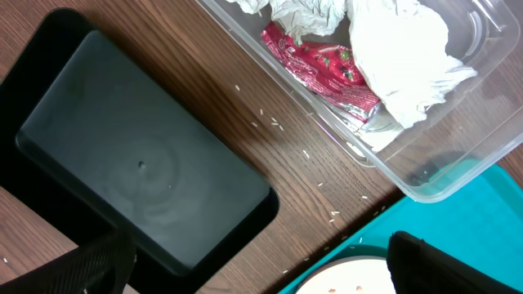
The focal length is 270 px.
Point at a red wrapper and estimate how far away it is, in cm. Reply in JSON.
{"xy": [319, 62], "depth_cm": 23.5}
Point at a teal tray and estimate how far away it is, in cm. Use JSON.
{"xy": [469, 224], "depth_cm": 29.1}
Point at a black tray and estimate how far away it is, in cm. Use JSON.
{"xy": [82, 216], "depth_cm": 30.1}
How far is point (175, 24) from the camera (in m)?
0.26
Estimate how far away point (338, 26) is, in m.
0.24
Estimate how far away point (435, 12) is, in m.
0.23
